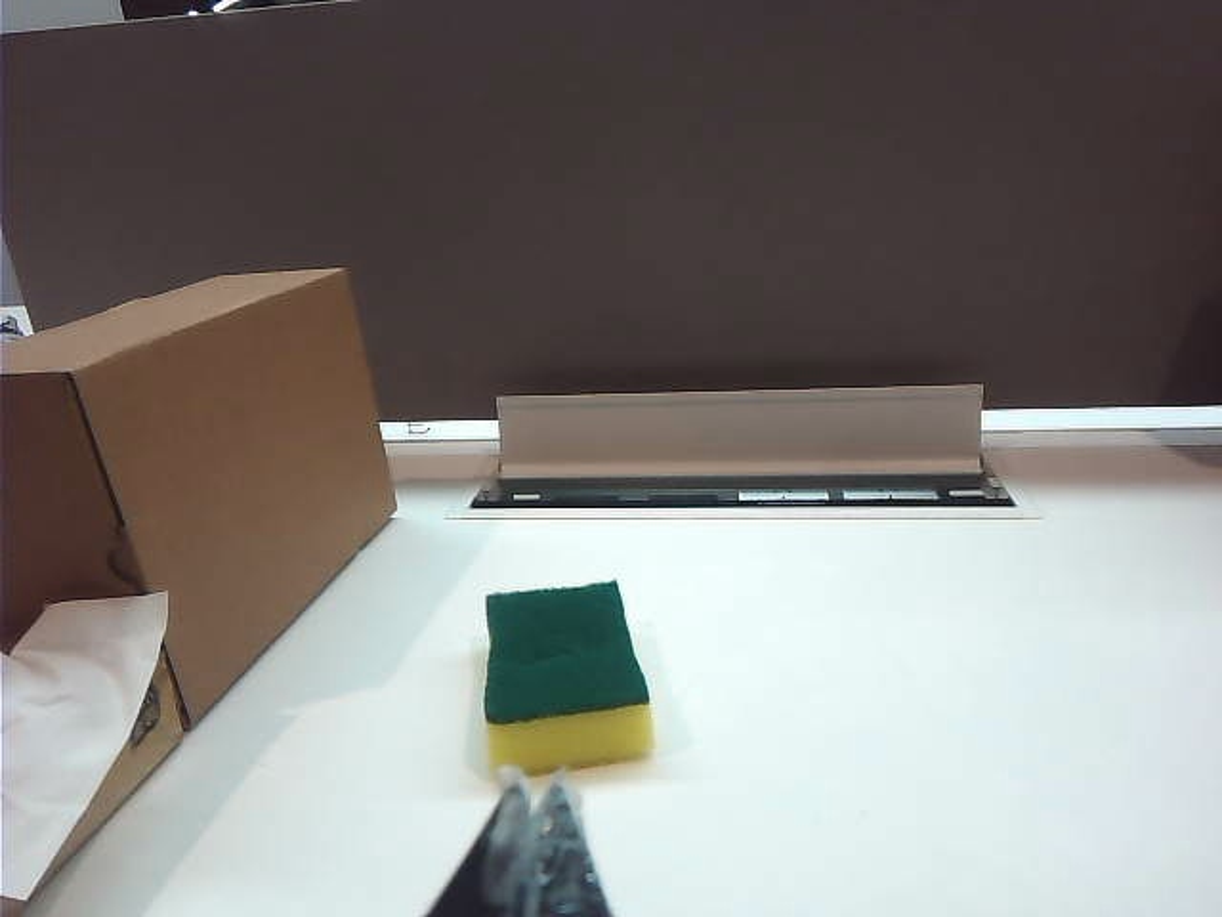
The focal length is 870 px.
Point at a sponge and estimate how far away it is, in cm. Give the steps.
Location: (566, 675)
Opposite edges: (486, 687), (642, 670)
Span in pixels = sqrt((642 - 486)**2 + (687 - 670)**2) = 157 px
True span ~ 6.8 cm
Depth = focal length * true span / span in pixels = 870 * 6.8 / 157 = 37.7 cm
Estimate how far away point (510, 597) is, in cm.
44.6
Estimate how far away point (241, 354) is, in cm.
44.7
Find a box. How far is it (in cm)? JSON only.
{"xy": [209, 461], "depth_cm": 42.0}
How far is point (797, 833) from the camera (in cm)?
32.7
